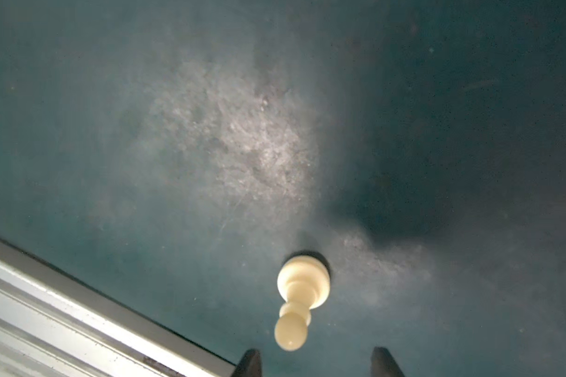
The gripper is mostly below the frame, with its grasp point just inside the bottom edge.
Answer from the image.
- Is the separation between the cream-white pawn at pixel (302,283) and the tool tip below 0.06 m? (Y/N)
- Y.
